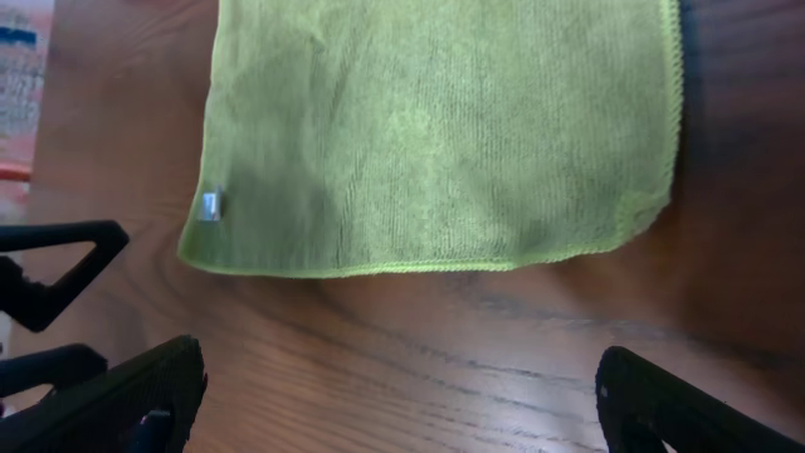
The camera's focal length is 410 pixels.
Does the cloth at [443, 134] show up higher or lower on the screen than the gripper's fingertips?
In the image, the cloth at [443, 134] appears higher than the gripper's fingertips.
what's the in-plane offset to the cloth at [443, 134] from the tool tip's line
You'd go 1.9 cm right and 3.4 cm up.
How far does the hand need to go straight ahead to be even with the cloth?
About 10.5 cm.
